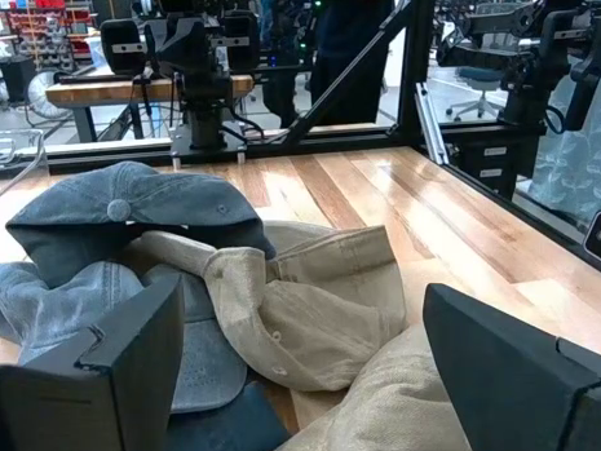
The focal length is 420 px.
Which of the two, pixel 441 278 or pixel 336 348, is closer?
pixel 336 348

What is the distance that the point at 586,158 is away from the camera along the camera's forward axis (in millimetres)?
2432

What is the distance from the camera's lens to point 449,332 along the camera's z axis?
9.6 cm

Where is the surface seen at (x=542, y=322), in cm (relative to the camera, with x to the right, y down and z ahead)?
(19.5, 7.8, 33.9)

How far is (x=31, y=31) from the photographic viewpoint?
462.8cm

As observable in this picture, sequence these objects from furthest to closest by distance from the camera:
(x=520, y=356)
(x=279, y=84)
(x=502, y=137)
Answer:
(x=279, y=84) → (x=502, y=137) → (x=520, y=356)

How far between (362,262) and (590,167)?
262.0 centimetres

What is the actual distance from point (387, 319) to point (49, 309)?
0.241m

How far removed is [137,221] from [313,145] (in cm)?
48.4

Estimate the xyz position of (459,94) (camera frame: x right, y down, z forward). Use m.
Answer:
(1.637, -1.345, 4.359)

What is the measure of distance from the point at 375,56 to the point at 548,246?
0.431 metres

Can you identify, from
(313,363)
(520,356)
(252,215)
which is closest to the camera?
(520,356)

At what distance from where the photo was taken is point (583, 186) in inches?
97.87

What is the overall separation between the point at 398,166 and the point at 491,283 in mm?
334

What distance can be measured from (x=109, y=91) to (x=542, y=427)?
6.070 feet

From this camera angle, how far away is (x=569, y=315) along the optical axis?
34.6cm

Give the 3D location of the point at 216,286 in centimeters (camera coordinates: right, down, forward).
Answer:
(-5.7, 4.1, 28.1)

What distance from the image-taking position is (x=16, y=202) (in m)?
0.567

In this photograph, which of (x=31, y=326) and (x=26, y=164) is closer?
(x=31, y=326)

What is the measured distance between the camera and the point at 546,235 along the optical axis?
0.467m

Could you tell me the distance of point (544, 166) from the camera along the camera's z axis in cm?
272.1

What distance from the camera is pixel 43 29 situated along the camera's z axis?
4.683 m

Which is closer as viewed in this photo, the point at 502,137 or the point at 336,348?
the point at 336,348
